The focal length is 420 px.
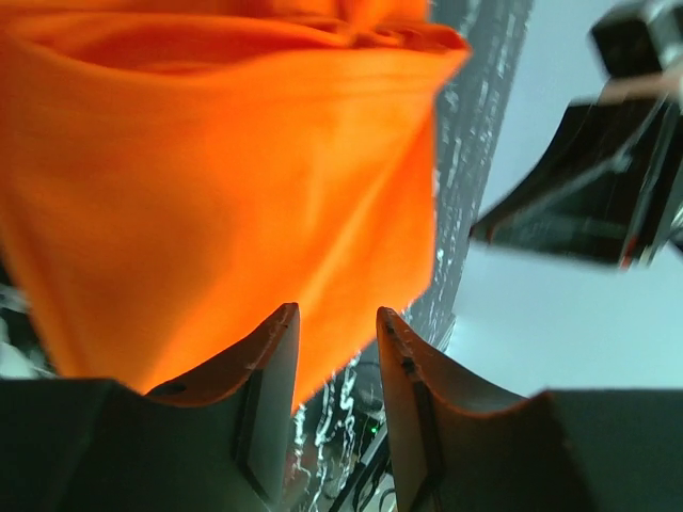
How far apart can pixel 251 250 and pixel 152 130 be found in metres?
0.064

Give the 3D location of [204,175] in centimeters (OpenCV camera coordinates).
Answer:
(-4.0, -2.5, 12.1)

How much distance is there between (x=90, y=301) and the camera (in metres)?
0.109

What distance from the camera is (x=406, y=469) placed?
0.085 metres

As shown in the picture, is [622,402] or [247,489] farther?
[247,489]

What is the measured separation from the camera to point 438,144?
35.5cm

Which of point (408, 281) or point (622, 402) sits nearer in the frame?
point (622, 402)

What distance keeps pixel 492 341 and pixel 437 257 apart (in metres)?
0.398

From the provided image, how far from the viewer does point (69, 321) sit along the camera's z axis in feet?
0.351

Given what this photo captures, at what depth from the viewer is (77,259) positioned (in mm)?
102

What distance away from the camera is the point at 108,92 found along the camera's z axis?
0.084 m

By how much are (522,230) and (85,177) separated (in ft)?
0.698

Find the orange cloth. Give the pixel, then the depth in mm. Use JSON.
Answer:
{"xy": [213, 160], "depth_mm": 121}

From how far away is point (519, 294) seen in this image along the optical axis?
737mm

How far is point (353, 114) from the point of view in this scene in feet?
0.544

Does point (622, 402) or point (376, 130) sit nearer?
point (622, 402)

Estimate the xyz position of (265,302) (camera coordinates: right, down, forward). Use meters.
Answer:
(-0.032, 0.017, 0.171)

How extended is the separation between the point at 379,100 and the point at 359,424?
374 mm
